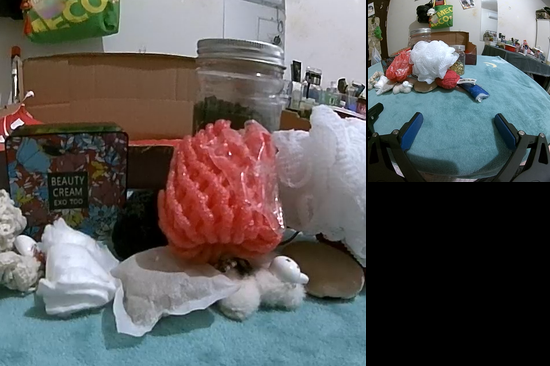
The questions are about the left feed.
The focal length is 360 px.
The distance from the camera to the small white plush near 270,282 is 15.5 cm.
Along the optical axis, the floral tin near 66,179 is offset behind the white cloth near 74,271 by 5.7 cm.
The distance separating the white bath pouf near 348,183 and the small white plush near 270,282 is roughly 6.1 cm.
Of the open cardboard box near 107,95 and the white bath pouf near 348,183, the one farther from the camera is the open cardboard box.
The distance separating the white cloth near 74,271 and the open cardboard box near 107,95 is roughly 43.3 cm.
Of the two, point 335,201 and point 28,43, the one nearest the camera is point 335,201.
